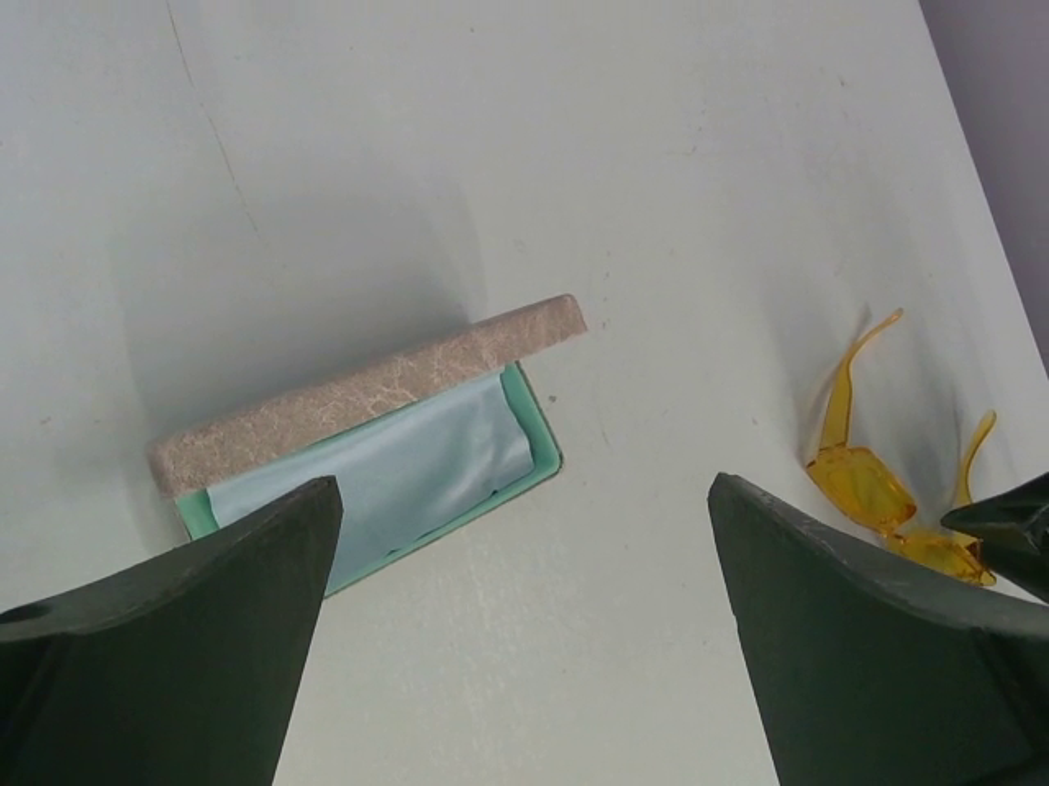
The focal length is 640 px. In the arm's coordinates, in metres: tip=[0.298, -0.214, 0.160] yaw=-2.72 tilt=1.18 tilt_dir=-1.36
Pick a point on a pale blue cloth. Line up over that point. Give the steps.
Pale blue cloth: at (413, 467)
Spot straight below the gripper: (372, 514)
Offset right in the image ≈ 0.018 m
Offset up in the image ≈ 0.021 m
Image right, in the arm's axes = (cos(yaw), sin(yaw)) = (cos(-2.72), sin(-2.72)) = (-0.912, -0.409)
Image up, in the arm's axes = (-sin(yaw), cos(yaw)) = (0.409, -0.912)
Move = offset right × image right + offset up × image up = 0.018 × (-0.912, -0.409) + 0.021 × (0.409, -0.912) = (-0.008, -0.027) m
Goal = tip + move = (0.298, -0.214) + (-0.008, -0.027) = (0.290, -0.241) m
Distance to move = √((-0.008)² + (-0.027)²) = 0.028 m
Lined up to begin with (within 0.02 m)? 0.028 ≥ 0.02, so no
